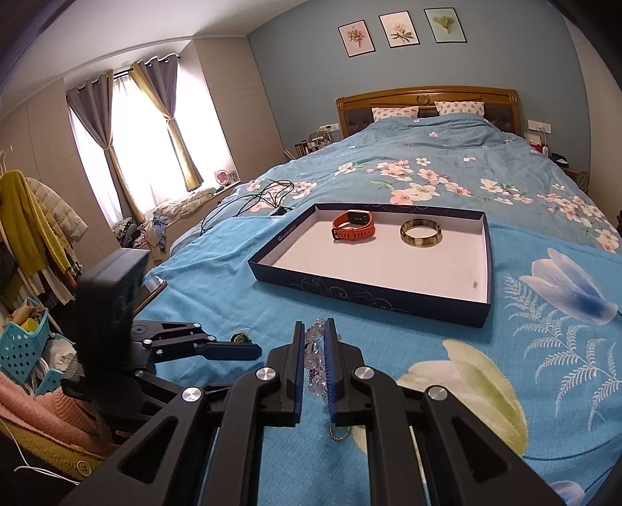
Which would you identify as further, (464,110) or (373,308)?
(464,110)

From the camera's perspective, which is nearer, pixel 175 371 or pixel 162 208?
pixel 175 371

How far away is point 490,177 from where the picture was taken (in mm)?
671

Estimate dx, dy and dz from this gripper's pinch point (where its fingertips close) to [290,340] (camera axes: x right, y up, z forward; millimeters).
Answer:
(-24, -37, 108)

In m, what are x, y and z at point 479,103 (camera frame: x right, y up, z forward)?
(1.358, 1.347, 1.221)

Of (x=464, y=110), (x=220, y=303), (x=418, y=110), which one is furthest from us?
(x=418, y=110)

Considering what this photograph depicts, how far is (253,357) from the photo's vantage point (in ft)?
0.703

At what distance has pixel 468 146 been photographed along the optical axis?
1.094 metres

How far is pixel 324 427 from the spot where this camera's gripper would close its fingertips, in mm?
89

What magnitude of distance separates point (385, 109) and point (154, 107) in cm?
237.1

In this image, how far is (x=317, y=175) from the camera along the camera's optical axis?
3.552 ft

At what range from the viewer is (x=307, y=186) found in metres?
1.019

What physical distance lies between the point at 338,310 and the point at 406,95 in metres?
2.279

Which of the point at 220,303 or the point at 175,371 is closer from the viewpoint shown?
the point at 175,371

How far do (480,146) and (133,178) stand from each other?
2967mm

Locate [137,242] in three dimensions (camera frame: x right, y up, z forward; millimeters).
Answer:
(-1548, 237, 1688)

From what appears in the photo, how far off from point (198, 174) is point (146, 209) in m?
0.692

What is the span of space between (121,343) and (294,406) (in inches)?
5.35

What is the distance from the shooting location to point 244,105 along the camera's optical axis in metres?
2.221

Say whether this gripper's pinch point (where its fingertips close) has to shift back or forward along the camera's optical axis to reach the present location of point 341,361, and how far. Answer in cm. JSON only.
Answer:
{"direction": "back", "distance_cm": 4.2}

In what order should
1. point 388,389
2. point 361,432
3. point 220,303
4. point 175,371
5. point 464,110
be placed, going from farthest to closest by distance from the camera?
point 464,110, point 220,303, point 175,371, point 361,432, point 388,389

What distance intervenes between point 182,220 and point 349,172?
6.007 ft

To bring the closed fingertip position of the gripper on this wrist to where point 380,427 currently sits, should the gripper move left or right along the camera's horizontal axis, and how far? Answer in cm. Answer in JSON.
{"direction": "right", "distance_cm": 1.8}

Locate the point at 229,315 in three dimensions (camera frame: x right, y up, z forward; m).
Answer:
(-0.106, -0.059, 0.293)

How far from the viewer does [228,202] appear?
1.100 m

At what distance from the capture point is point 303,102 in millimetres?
2279

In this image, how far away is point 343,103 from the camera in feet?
6.643
